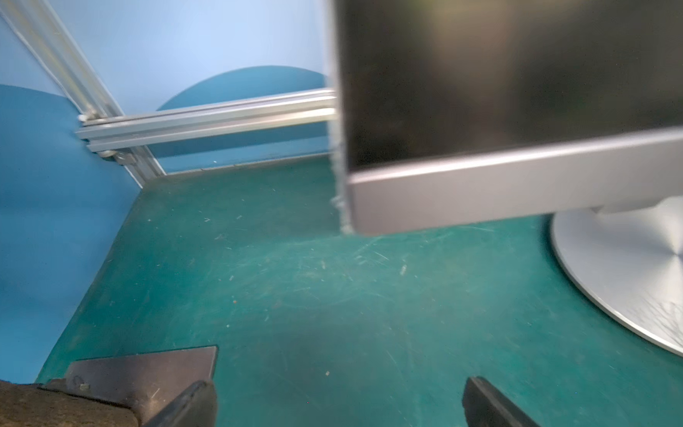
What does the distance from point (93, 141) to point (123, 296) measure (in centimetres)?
20.7

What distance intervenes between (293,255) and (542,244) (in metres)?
0.265

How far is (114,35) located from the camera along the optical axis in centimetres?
32.3

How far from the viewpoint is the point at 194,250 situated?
0.311 meters

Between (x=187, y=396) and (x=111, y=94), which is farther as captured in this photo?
(x=111, y=94)

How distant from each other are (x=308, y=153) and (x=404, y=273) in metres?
0.250

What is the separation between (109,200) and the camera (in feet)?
1.167

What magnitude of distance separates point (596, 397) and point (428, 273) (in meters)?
0.144

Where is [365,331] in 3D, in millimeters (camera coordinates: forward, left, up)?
(228, -22, -101)

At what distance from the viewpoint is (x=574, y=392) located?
0.606 feet

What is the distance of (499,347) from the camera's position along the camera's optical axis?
209mm

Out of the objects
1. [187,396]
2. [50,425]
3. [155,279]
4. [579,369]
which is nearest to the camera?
[187,396]

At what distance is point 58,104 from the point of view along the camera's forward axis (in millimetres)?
326

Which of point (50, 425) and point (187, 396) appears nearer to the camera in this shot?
point (187, 396)

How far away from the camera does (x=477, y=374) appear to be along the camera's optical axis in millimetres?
199

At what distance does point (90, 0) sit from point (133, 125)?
0.123 m

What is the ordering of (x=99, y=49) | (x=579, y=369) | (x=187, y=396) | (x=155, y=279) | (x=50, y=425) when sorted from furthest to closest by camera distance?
(x=99, y=49)
(x=155, y=279)
(x=579, y=369)
(x=50, y=425)
(x=187, y=396)

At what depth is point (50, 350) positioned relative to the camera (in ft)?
0.813

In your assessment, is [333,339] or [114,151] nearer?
[333,339]

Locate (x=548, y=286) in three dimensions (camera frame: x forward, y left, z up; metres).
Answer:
(0.238, -0.194, -0.065)

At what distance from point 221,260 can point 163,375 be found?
0.114 meters

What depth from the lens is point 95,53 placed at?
334mm

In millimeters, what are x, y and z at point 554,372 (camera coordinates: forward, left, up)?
(194, -167, -117)
